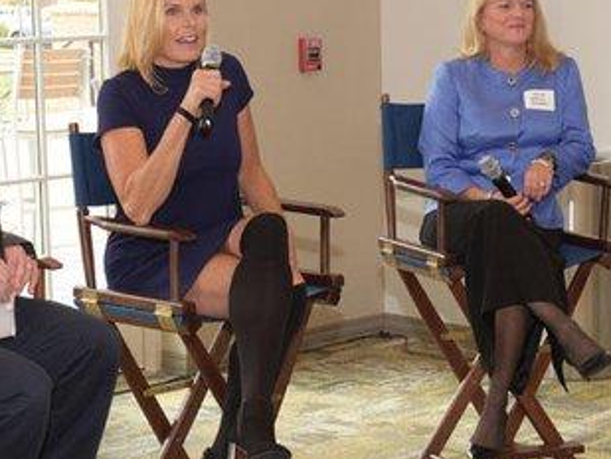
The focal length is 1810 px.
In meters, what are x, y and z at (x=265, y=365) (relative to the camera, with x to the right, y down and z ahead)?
(-0.10, 0.33, 4.37)

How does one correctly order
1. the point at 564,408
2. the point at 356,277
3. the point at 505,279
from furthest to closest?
the point at 356,277
the point at 564,408
the point at 505,279

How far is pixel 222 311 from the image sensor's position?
4595 mm

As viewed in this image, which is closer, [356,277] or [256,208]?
[256,208]

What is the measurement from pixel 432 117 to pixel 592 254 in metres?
0.65

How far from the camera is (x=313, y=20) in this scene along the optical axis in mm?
7284

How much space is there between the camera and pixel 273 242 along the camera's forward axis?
4531mm

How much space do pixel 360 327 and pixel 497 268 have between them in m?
2.81

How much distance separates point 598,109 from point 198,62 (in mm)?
2574

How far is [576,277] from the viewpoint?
5159mm

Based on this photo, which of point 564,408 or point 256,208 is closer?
point 256,208

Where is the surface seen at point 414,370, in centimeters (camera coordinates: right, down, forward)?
(42, 55, 701)

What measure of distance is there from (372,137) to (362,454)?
2124 mm

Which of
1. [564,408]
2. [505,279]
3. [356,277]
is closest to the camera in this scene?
[505,279]

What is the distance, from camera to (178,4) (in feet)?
15.8

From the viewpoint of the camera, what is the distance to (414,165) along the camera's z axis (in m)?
5.49

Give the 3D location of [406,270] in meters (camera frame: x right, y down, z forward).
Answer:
(0.29, 0.12, 5.15)

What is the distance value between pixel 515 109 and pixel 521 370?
2.95 ft

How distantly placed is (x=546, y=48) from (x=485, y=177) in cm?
44

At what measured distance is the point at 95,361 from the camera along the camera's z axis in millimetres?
4079

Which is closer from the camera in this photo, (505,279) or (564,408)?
(505,279)

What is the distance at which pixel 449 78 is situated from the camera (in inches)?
213

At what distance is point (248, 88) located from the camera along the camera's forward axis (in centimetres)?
509
